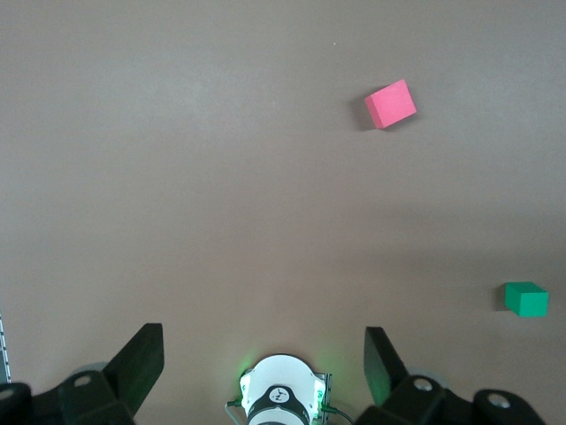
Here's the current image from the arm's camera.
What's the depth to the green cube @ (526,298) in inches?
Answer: 25.3 in
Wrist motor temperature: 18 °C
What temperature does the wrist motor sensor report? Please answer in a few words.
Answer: 18 °C
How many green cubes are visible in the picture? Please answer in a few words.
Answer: One green cube
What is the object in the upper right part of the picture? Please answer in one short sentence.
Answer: It is a pink cube.
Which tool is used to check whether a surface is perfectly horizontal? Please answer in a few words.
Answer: A spirit level
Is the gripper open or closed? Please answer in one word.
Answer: Open
